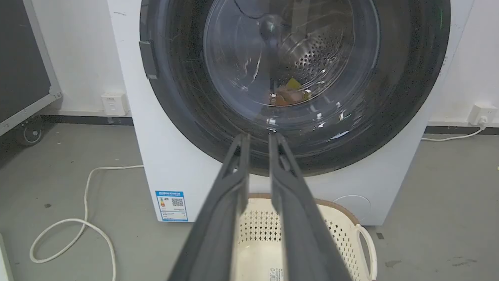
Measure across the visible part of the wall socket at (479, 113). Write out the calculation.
Real size ≈ 11.1 cm
Opposite edges: (471, 110), (493, 119)
Apparent size = √((493 - 471)² + (119 - 110)²) = 24 px
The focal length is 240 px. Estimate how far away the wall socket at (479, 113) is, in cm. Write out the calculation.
Distance from the camera = focal length · real size / apparent size = 240 · 11.1 / 24 = 111.0 cm
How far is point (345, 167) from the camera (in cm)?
55.9
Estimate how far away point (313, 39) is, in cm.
45.0
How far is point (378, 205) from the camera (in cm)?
62.2
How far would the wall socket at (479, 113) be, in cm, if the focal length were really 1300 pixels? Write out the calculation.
Distance from the camera = focal length · real size / apparent size = 1300 · 11.1 / 24 = 601.2 cm
